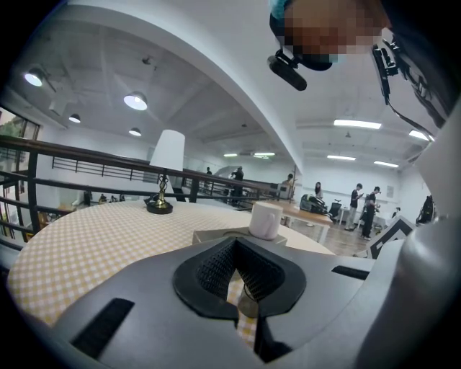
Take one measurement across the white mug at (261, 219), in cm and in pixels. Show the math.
Physical size ≈ 7.8 cm
Edges: (250, 217), (279, 224)
Size in the image = √((279 − 250)² + (224 − 217)²) = 30 px
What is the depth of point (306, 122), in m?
3.075
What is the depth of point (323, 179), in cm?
467.4
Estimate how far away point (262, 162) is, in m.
5.950
